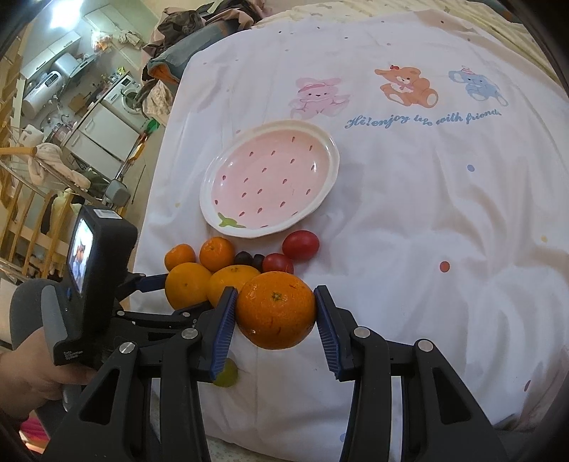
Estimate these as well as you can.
Q: As seen in the photo, which lies farther from the camera: the surface at (x=346, y=93) or the surface at (x=424, y=102)?
A: The surface at (x=346, y=93).
Q: As seen in the photo, which lies farther from the camera: the surface at (x=146, y=183) or the surface at (x=292, y=155)?
A: The surface at (x=146, y=183).
Q: As seen in the photo, which lies farther from the camera: the surface at (x=430, y=387) or the surface at (x=171, y=75)?
A: The surface at (x=171, y=75).
Q: The surface at (x=326, y=381) is how far from the camera?
A: 15.3 centimeters.
